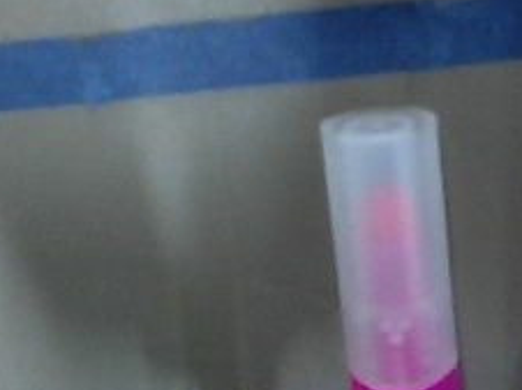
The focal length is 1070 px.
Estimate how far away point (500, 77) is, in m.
0.148
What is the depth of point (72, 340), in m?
0.161
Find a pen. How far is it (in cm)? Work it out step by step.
Pixel: (382, 153)
Endpoints: (353, 376), (458, 365)
Span in the image = sqrt((458 - 353)^2 + (376 - 365)^2) = 106 px
Real span ≈ 1.5 cm
Depth = focal length * real span / span in the image = 1070 * 1.5 / 106 = 15.1 cm
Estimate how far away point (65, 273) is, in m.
0.159
